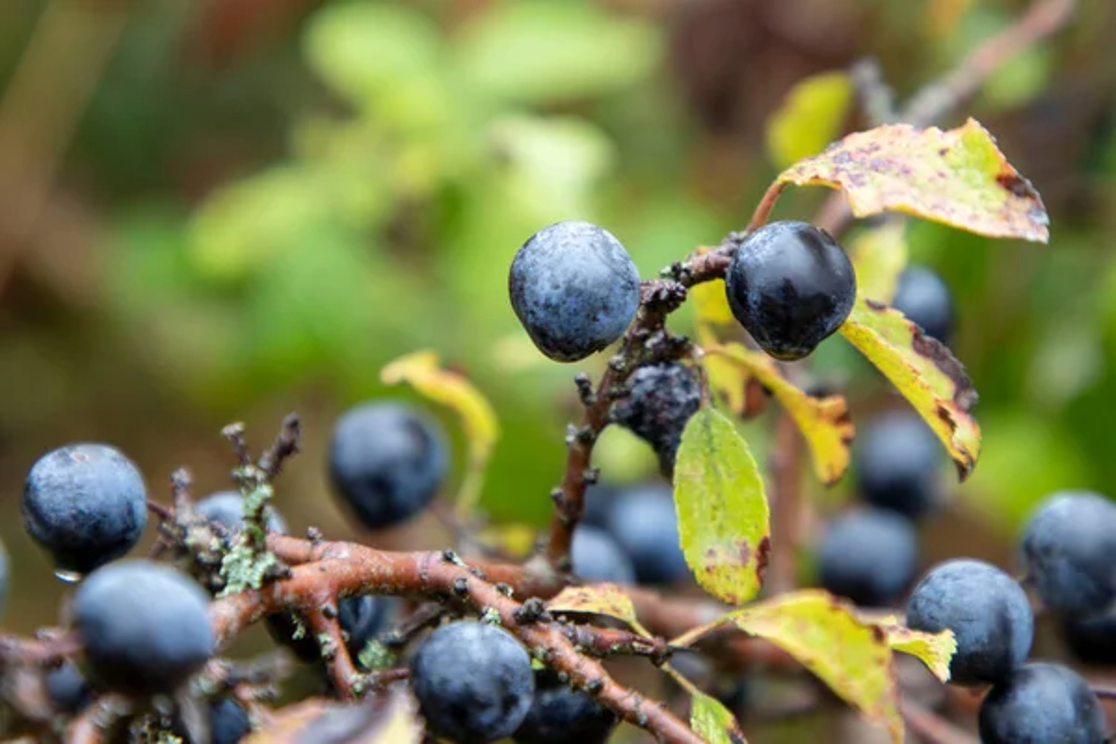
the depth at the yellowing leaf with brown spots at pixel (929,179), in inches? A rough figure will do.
7 in
